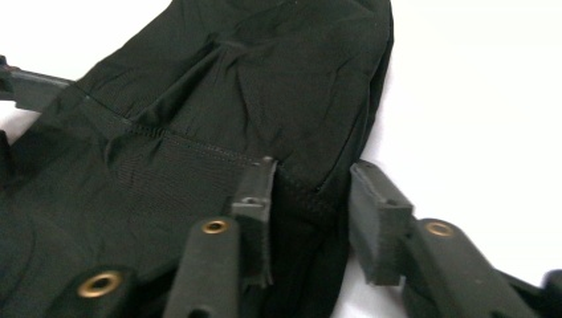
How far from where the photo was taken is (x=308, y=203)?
0.09 meters

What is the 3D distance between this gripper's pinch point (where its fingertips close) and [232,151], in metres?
0.03

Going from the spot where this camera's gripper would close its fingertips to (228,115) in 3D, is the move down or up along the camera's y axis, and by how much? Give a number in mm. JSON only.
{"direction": "up", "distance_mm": 26}

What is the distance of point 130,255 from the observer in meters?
0.11

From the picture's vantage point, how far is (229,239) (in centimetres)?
6.2

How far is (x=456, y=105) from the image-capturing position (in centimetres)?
11.5

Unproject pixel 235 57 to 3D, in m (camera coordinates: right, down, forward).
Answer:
(-0.023, -0.051, 0.145)

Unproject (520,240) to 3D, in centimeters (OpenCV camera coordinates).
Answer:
(7.4, 2.5, 8.9)

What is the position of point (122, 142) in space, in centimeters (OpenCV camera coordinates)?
(-8.0, -0.8, 14.5)

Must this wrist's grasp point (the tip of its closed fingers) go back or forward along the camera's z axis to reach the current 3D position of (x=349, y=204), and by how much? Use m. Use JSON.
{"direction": "back", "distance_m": 0.026}

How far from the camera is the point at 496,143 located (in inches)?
4.07

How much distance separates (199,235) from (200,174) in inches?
2.35

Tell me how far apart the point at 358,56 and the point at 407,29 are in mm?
45

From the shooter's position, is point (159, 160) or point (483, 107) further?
point (159, 160)

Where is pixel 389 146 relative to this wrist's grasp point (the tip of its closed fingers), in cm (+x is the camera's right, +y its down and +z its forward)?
(3.4, -1.1, 0.2)

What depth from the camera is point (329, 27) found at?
13.2 cm

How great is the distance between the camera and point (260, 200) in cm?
7.3

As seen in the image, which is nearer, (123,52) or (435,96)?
(435,96)

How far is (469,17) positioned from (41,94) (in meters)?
0.24

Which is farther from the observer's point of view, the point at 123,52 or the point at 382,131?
the point at 123,52

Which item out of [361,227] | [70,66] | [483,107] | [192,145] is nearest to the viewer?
[361,227]

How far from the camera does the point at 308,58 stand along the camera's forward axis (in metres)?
0.13

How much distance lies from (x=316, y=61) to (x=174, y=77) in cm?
8.3

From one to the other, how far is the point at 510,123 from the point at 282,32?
0.357 ft

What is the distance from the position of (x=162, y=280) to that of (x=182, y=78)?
11.4cm

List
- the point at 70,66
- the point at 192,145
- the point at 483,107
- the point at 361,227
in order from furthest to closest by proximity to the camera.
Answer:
the point at 70,66
the point at 192,145
the point at 483,107
the point at 361,227

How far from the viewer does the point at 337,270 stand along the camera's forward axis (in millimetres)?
83
